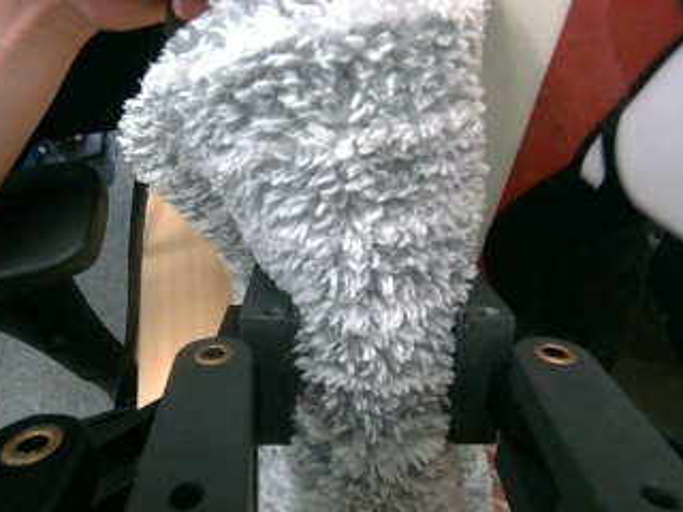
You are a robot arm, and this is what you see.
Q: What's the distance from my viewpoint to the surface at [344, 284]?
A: Approximately 0.078 m
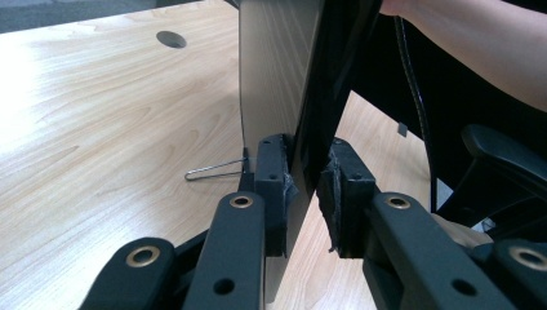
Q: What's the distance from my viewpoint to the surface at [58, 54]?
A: Approximately 0.347 m
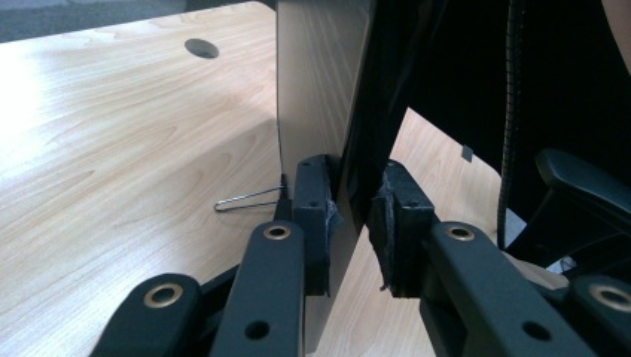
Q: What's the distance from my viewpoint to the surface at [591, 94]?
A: Approximately 0.616 m
